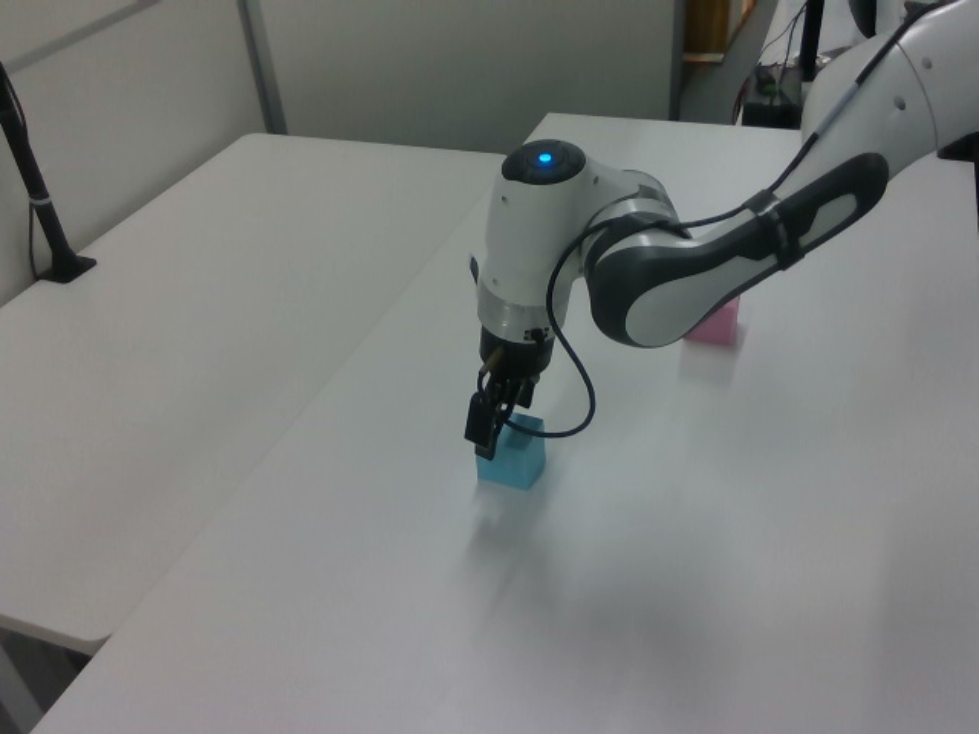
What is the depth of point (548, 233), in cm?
79.5
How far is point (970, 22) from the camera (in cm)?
73.8
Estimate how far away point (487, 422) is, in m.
0.929
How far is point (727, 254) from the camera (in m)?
0.749
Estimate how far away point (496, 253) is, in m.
0.827
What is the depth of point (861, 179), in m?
0.739
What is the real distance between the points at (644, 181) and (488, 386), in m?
0.255
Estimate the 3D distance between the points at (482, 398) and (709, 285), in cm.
26.6
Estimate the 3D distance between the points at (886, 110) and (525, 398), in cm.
47.9
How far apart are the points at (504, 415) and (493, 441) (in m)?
0.035
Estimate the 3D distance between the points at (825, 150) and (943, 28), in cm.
13.5
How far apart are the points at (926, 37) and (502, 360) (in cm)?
45.5
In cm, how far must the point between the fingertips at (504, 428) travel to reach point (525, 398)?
4.5
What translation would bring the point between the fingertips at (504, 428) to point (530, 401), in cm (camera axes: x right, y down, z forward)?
3.0, -3.0, 1.8
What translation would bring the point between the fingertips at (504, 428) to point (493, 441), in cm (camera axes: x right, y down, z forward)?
-1.2, 0.9, -5.8
